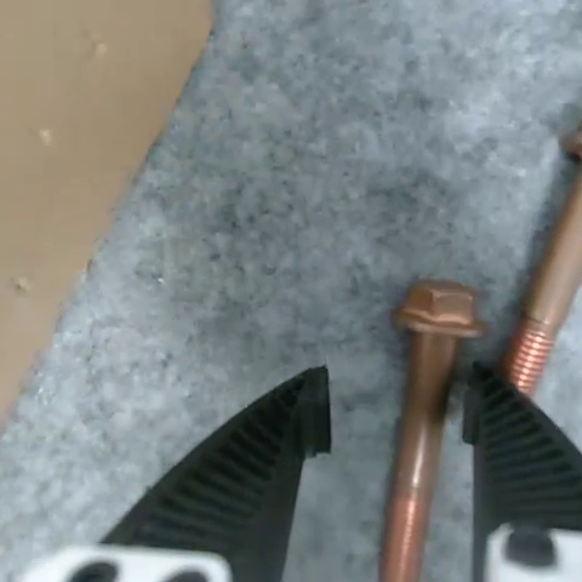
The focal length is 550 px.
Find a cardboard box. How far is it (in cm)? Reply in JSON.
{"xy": [81, 78], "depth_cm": 8.9}
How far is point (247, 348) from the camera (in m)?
0.131
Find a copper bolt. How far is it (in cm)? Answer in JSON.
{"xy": [438, 309], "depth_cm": 11.5}
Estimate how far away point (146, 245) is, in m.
0.129
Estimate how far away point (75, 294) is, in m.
0.131
